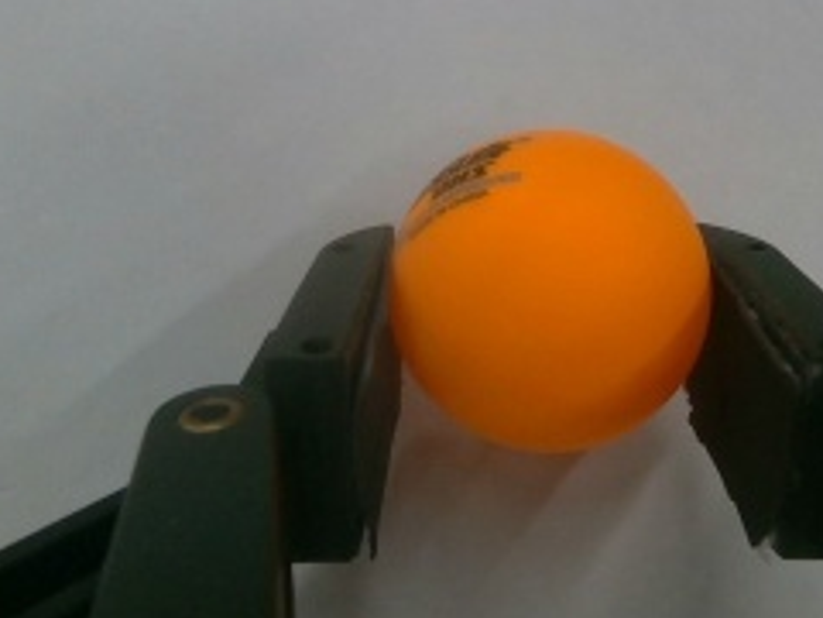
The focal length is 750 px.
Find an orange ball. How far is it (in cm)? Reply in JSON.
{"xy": [553, 269], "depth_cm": 6.9}
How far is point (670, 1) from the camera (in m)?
0.169
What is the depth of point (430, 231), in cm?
7.8
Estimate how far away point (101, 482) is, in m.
0.103
